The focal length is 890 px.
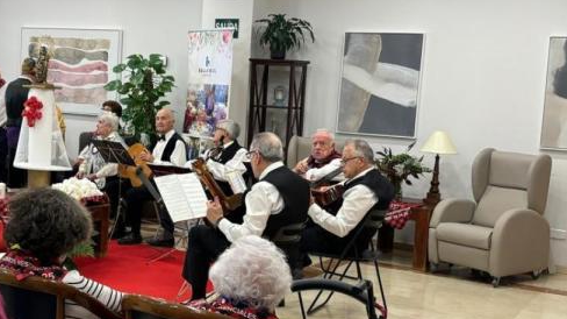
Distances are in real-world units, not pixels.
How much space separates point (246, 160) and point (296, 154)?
1.67 m

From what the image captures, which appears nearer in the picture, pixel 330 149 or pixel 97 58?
pixel 330 149

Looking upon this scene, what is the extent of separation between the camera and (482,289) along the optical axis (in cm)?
762

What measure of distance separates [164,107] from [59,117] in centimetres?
125

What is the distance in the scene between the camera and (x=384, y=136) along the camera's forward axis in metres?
9.28

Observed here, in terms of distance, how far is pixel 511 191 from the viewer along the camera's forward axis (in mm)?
8403

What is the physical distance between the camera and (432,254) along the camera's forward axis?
815cm

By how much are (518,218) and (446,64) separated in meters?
1.94

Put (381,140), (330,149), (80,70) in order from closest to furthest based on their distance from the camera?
(330,149) → (381,140) → (80,70)

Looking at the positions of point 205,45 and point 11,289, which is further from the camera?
point 205,45

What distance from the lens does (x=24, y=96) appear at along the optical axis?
959 cm

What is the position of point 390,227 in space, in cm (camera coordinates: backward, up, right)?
(-880, -66, 103)

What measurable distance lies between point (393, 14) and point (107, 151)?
337cm

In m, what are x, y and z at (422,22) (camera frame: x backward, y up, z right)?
(-9.13, 1.36, 1.37)

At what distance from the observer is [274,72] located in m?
9.70

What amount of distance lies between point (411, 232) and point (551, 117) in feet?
5.64

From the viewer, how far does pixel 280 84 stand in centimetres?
968

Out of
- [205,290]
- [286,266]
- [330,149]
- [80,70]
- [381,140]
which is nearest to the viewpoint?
[286,266]

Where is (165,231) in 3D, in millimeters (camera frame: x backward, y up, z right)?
(-8341, -679, -1119)

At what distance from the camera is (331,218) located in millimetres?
6061

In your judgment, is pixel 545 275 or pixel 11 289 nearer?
pixel 11 289

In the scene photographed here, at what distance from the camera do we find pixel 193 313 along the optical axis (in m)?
2.46

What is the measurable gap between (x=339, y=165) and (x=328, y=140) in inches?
9.6
